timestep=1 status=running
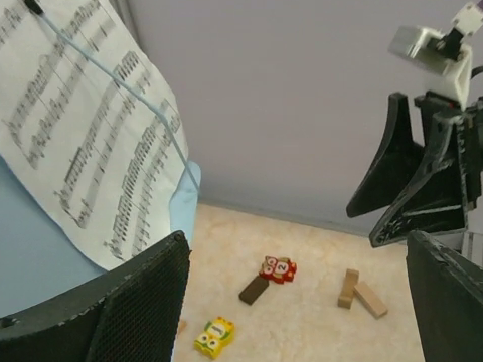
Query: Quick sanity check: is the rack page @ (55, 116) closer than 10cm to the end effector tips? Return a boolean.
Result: false
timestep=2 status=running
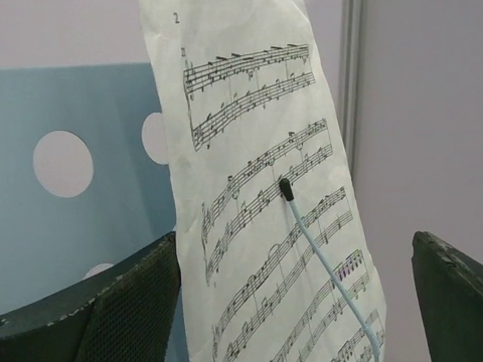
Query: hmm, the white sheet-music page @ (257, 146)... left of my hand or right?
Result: left
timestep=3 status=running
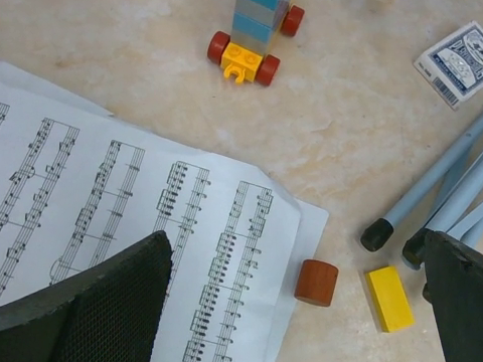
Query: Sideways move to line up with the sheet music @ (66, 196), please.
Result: 17.0cm left
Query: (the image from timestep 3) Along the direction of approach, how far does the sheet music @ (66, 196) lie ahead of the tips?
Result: about 11.8cm
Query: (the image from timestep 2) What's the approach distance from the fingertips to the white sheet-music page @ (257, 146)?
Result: about 8.2cm
